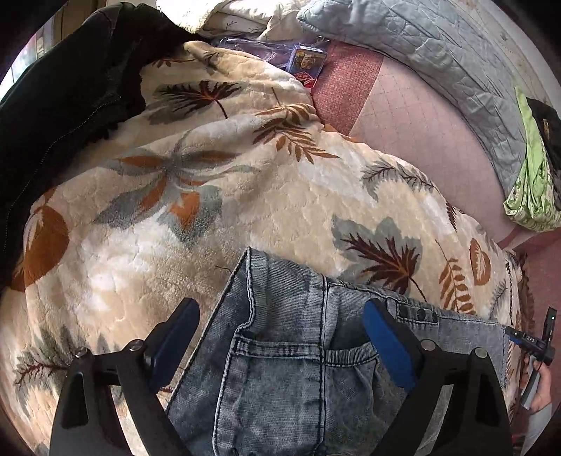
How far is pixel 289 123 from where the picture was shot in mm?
274

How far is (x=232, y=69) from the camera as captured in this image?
265mm

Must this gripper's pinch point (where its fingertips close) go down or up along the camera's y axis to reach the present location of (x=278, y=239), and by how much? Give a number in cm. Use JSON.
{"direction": "up", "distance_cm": 3.6}

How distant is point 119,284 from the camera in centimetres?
11.8

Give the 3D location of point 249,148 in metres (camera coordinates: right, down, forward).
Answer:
(-0.033, -0.105, 0.226)

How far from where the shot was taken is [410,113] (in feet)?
0.960

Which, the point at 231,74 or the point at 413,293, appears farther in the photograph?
the point at 231,74

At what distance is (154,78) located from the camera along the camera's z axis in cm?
23.9

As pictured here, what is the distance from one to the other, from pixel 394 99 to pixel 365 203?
0.755ft

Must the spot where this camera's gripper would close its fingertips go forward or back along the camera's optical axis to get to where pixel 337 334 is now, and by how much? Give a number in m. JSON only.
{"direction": "forward", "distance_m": 0.021}

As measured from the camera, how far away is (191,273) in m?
0.142

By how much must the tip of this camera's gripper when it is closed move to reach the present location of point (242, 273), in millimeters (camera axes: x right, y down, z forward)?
(-28, -10, 30)

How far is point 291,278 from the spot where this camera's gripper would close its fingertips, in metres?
0.036

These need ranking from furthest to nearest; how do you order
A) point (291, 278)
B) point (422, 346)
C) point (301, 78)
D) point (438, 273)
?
point (301, 78)
point (438, 273)
point (291, 278)
point (422, 346)

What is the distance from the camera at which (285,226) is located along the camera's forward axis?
0.204 metres

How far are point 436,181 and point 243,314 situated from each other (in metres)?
0.469

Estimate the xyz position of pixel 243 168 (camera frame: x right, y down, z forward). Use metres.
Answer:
(-0.036, -0.073, 0.203)

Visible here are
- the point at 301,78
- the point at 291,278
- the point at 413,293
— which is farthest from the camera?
the point at 301,78

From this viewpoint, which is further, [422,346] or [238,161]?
[238,161]

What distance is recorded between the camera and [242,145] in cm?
22.3

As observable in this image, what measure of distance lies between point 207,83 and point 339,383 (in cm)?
38.4

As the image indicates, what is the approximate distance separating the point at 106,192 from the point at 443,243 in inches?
17.50

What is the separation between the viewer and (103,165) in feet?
0.456

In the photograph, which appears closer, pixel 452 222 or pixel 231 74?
pixel 231 74

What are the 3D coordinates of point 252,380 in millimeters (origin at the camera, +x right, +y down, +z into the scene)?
(-18, 91, 118)

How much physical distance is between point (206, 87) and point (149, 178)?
182 millimetres

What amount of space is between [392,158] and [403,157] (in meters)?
0.032
